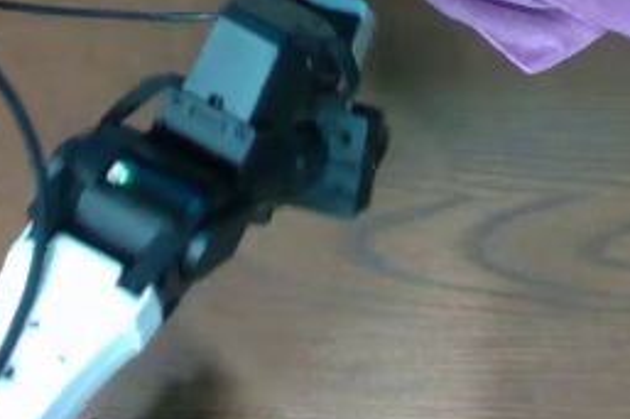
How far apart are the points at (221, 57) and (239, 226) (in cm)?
8.1
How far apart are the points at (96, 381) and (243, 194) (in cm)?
10.8
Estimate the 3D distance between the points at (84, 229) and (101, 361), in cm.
5.6
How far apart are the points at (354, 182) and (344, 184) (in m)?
0.007
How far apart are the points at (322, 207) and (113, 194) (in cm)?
18.7
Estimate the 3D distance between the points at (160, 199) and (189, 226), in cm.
1.9
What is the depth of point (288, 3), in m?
0.57
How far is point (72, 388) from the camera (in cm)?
46.2
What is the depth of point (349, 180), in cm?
65.5
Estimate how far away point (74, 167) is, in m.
0.50
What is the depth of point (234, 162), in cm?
54.1
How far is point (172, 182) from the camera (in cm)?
49.9
